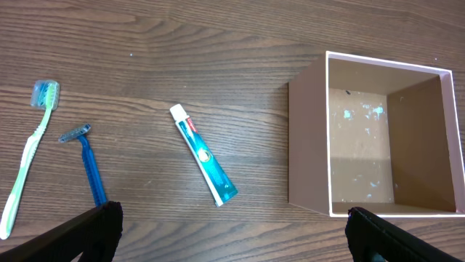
The side-to-side move that centers the gripper on the blue razor is 18.6 cm to the left.
Compared with the jaws, the green-and-white toothbrush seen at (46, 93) is off to the left.
In this image, the toothpaste tube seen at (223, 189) sits on the gripper's left.
